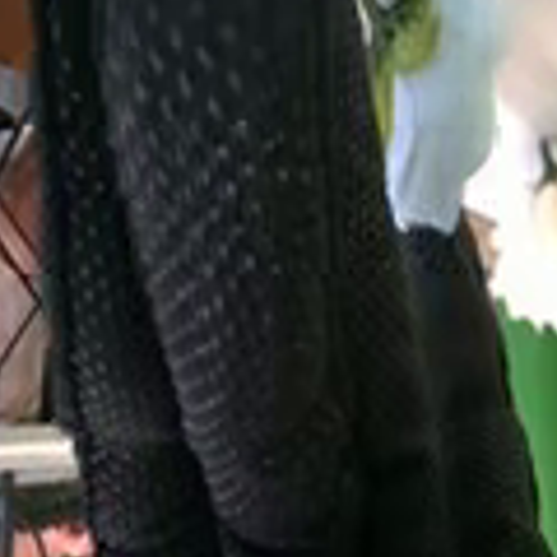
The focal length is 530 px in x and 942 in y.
What distance separates the spot at (53, 522) from the camera?
A. 37.7 cm
B. 75.0 cm
B
Distance from the spot at (44, 536) to the spot at (53, 522)?
A. 1.6 cm
B. 3.4 cm
A
Which is closer to the camera if you compare the spot at (16, 160) and the spot at (16, 341)?
A. the spot at (16, 341)
B. the spot at (16, 160)
A
distance from camera to the spot at (44, 536)?
A. 598.9 cm
B. 299.5 cm
C. 149.8 cm
D. 74.9 cm
D
What's the camera depth reading for the spot at (30, 355)?
A. 97.3 cm
B. 60.5 cm
A
Where along the depth axis is the spot at (2, 554), counting from the camera?
A. 100.4 cm
B. 64.7 cm
C. 155.8 cm
B
